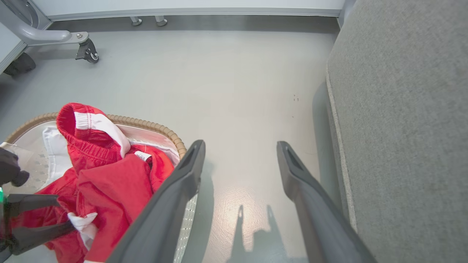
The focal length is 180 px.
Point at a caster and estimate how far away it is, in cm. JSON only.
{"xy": [88, 53], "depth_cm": 50.5}
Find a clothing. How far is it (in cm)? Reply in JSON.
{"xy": [110, 182], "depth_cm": 18.6}
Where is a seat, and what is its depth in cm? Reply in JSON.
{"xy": [402, 110], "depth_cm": 14.4}
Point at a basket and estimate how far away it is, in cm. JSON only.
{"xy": [153, 125], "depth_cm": 23.9}
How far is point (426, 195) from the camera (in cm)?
11.7
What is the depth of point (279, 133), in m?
0.388
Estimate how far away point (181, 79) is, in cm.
48.2
